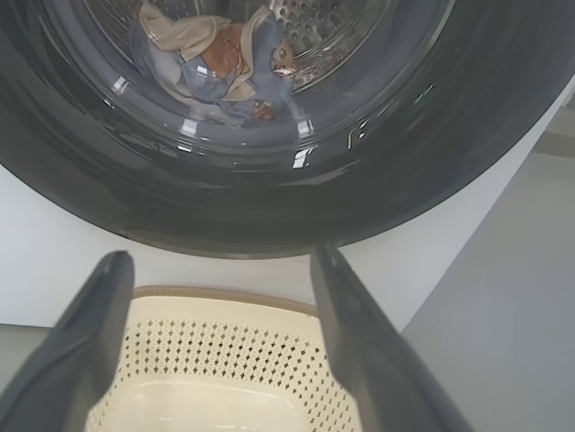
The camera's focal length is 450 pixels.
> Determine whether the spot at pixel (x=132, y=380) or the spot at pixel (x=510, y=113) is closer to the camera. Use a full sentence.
Of the spot at pixel (x=132, y=380) and the spot at pixel (x=510, y=113), nearest the camera position is the spot at pixel (x=510, y=113).
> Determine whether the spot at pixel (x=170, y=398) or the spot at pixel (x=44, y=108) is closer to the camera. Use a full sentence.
Of the spot at pixel (x=170, y=398) and the spot at pixel (x=44, y=108), nearest the camera position is the spot at pixel (x=44, y=108).
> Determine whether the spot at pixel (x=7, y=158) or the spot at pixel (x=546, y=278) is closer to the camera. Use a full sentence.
Of the spot at pixel (x=7, y=158) and the spot at pixel (x=546, y=278), nearest the camera position is the spot at pixel (x=7, y=158).
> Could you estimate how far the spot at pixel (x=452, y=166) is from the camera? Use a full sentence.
Relative to the camera, the spot at pixel (x=452, y=166) sits at a depth of 36.0 centimetres.
